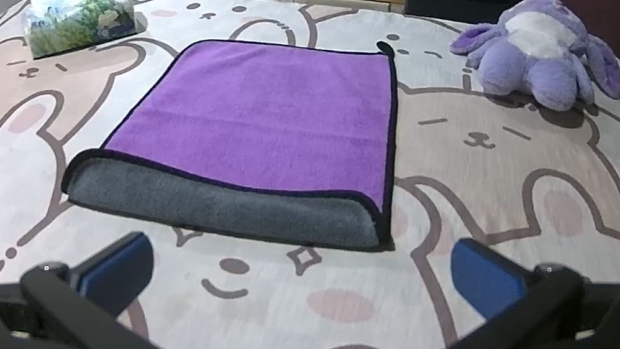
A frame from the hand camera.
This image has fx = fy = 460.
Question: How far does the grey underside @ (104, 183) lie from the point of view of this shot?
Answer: Its depth is about 391 millimetres.

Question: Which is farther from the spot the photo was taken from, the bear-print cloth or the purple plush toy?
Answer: The purple plush toy is the farther one.

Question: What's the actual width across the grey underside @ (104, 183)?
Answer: The grey underside @ (104, 183): about 40 millimetres.

